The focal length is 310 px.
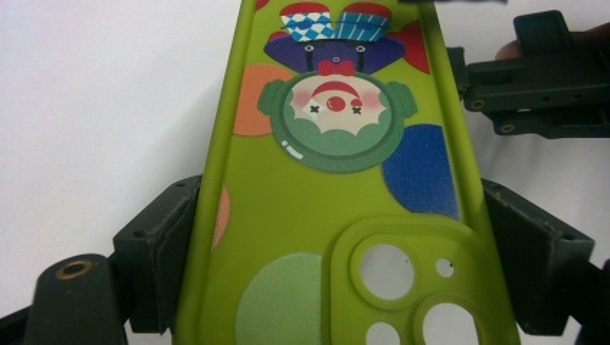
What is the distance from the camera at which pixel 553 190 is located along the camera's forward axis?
19.2 cm

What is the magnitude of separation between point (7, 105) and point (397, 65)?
9.36 inches

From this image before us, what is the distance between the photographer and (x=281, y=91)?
3.46 inches

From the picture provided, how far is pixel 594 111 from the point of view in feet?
0.409

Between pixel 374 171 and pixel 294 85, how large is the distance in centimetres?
3.4

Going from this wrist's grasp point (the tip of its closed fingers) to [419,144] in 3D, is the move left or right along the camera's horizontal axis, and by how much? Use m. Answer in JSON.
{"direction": "right", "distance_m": 0.020}

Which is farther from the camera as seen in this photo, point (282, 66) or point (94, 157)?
point (94, 157)

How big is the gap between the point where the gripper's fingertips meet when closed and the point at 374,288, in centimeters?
7.8

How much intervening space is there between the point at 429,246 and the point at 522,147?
18.0 centimetres

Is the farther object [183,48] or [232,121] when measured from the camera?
[183,48]

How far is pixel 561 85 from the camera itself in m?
0.116

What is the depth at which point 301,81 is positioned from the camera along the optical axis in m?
0.089

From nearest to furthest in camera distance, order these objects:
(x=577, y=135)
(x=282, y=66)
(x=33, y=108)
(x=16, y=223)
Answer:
(x=282, y=66) < (x=577, y=135) < (x=16, y=223) < (x=33, y=108)

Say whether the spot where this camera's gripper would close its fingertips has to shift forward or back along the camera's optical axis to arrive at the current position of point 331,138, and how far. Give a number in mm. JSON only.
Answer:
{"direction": "back", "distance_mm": 32}

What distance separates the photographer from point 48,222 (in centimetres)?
16.8

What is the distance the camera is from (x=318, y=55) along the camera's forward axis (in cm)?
9.4

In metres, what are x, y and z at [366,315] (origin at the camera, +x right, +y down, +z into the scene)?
(0.012, 0.029, 0.063)

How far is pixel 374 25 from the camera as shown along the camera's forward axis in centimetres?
9.9

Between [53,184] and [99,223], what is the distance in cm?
3.8

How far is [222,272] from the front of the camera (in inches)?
2.72

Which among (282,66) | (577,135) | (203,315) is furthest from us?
(577,135)

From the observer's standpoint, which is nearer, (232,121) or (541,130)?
(232,121)

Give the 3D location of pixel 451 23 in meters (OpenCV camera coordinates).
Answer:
(0.115, -0.117, 0.244)

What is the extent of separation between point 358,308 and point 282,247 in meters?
0.020

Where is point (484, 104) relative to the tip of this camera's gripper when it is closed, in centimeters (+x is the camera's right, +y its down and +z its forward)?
(6.4, -3.6, 1.5)

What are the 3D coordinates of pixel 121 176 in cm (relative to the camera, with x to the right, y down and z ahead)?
(-10.6, 0.2, 18.0)
